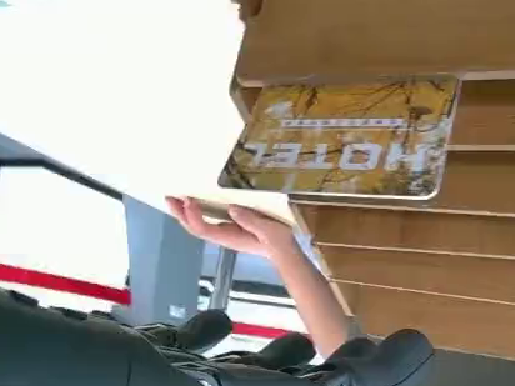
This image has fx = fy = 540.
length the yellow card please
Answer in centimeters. 5.3
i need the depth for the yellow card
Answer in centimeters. 13.1
